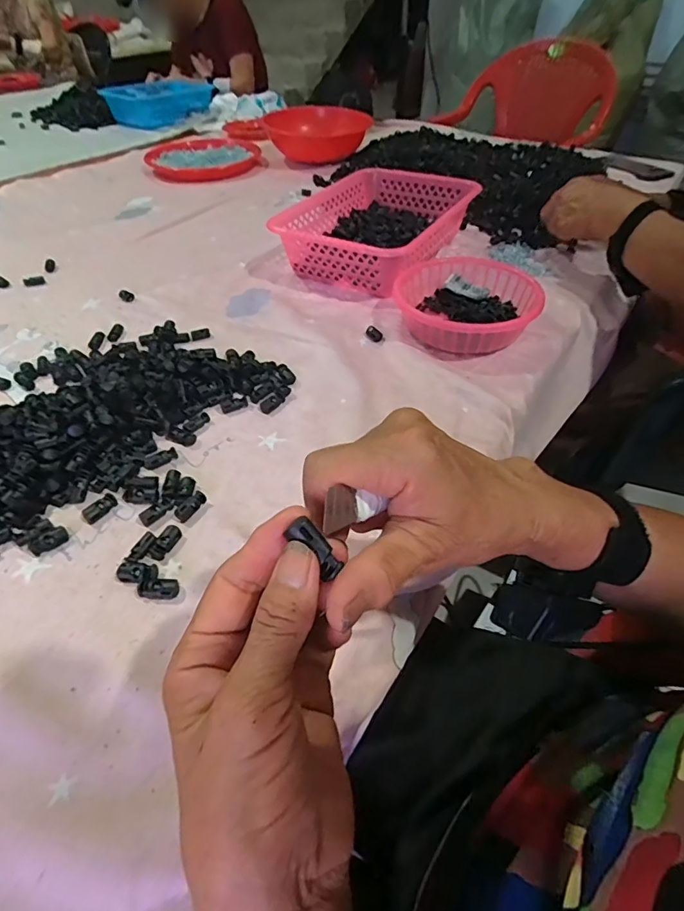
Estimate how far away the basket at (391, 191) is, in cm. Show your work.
Edges: (298, 276), (471, 181)
True size ≈ 30.0 cm
Size in the image = √((471 − 298)² + (276 − 181)²) = 197 px
Focal length ≈ 480 px
Distance = focal length × true size ÷ size in the image = 480 × 30.0 ÷ 197 = 73.1 cm
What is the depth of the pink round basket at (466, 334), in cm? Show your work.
Edges: (392, 296), (545, 296)
True size ≈ 18.8 cm
Size in the image = 545 − 392 = 153 px
Distance = focal length × true size ÷ size in the image = 480 × 18.8 ÷ 153 = 59.0 cm
